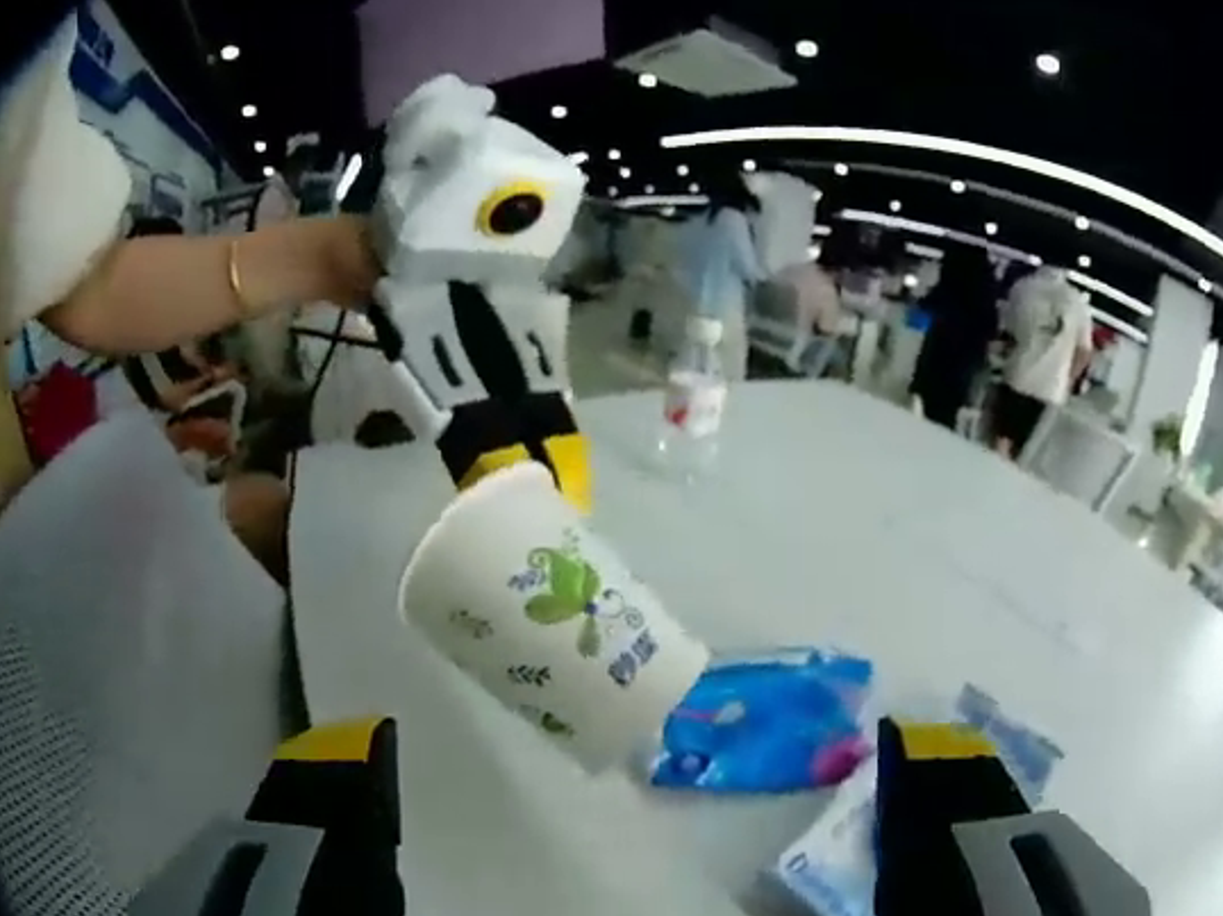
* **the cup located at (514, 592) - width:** 5.3 cm.
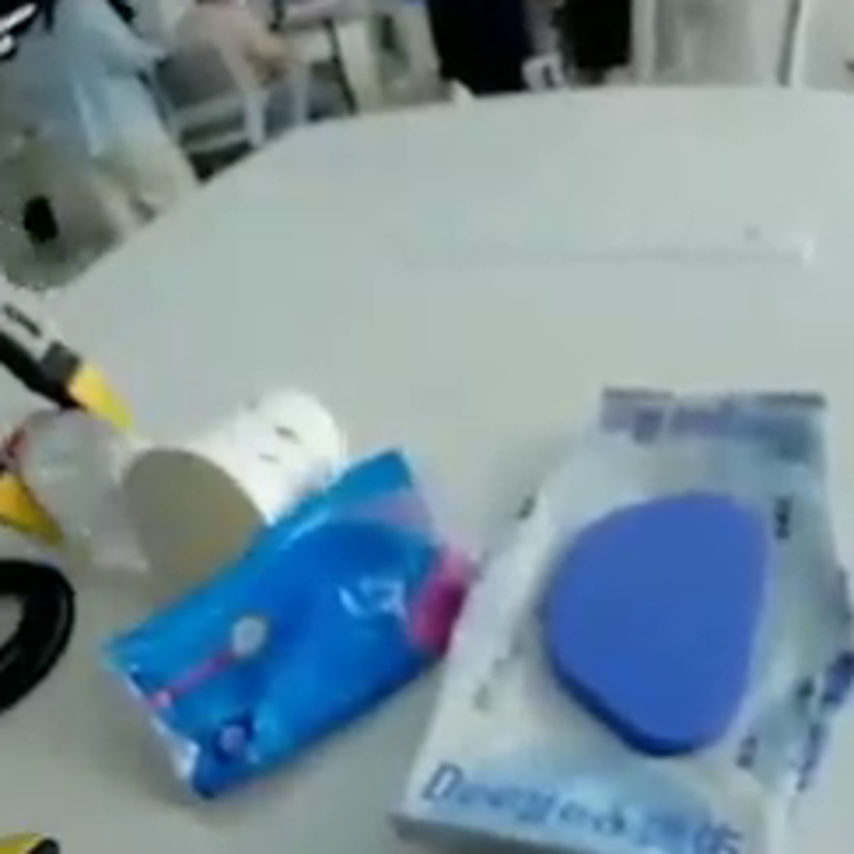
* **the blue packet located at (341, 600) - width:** 6.8 cm.
